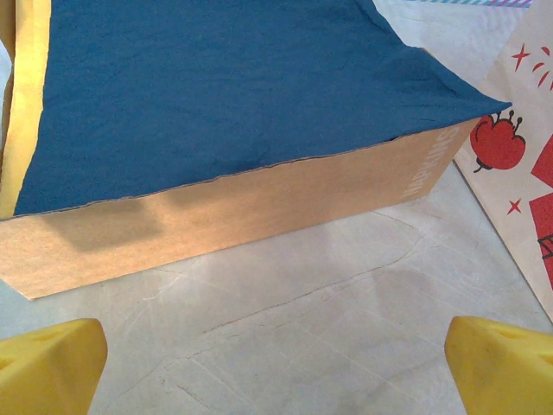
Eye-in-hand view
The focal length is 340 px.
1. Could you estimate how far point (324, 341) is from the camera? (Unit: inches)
5.5 inches.
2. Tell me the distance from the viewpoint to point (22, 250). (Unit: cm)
11.4 centimetres.
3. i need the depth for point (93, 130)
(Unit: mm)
155 millimetres.
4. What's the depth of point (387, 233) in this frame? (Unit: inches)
6.9 inches.
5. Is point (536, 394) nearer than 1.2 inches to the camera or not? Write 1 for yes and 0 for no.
0
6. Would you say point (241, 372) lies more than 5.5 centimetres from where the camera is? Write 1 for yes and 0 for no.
1
